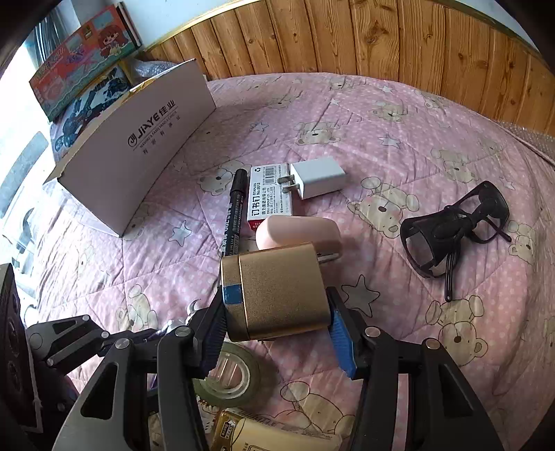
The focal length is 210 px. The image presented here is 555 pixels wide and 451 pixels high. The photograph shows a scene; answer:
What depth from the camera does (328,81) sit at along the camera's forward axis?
12.80 inches

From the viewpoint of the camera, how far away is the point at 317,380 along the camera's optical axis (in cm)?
11.3

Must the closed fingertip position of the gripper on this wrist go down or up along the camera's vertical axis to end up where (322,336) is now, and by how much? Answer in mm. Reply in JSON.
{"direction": "down", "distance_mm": 30}

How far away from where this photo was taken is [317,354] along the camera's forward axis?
0.122m

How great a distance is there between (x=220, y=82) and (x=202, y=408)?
641mm

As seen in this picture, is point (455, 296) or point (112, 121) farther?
point (112, 121)

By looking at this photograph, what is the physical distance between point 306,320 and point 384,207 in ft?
0.399

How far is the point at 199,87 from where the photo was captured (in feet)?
0.956

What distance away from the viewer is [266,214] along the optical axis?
171 mm

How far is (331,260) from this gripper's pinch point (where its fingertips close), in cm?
4.8

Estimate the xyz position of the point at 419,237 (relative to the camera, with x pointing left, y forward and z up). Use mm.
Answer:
(-109, 138, -2)

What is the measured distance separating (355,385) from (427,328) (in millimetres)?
63

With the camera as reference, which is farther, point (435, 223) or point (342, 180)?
point (342, 180)

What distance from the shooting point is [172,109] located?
0.837 ft

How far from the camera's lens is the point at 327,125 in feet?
0.801

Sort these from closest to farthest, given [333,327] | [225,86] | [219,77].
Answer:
[333,327] < [225,86] < [219,77]

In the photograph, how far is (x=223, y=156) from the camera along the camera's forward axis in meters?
0.254

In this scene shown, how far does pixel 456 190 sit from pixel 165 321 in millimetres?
303

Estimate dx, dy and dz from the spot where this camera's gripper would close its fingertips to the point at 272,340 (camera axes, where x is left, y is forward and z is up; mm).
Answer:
(5, 3, -35)

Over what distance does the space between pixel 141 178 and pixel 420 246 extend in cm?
32.3

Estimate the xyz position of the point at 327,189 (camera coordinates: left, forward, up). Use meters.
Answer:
(-0.044, 0.181, 0.040)

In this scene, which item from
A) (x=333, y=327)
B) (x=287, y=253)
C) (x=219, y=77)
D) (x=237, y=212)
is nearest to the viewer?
(x=333, y=327)

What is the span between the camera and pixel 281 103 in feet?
0.996

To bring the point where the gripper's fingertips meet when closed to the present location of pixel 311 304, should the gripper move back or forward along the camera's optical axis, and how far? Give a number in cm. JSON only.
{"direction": "back", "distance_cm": 2.5}

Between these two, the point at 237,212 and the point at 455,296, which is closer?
the point at 455,296

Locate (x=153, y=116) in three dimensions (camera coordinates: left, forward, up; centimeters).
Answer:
(17.3, 22.8, 16.7)

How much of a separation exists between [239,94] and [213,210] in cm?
31.2
